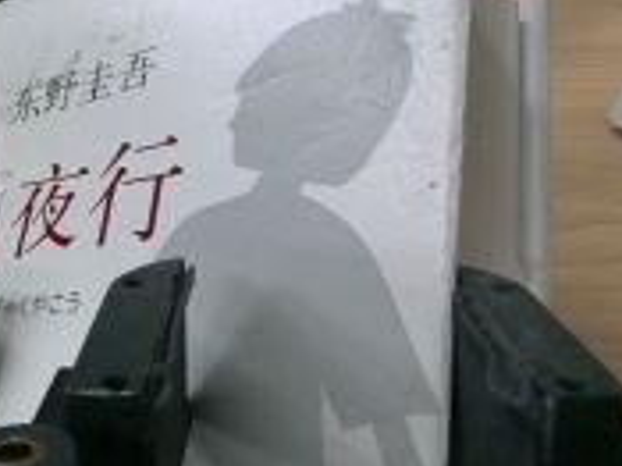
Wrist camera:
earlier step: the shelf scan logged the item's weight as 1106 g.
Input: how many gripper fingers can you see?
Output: there are two gripper fingers.
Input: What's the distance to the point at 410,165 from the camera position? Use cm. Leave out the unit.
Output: 9.9
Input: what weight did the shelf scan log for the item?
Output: 1106 g
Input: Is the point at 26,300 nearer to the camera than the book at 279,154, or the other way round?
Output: book at 279,154
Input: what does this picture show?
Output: a dark gripper's two fingers are on either side of a white book with a grey silhouette of a person on its cover.
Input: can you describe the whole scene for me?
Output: a pale book with red and dark green characters and a grey figure on its cover fills most of the view. two dark gripper fingers reach in from the bottom, one on the left and one on the right. a light wooden surface shows along the right side.
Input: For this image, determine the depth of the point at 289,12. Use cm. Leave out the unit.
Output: 12.7
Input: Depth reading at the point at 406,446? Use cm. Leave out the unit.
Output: 8.6
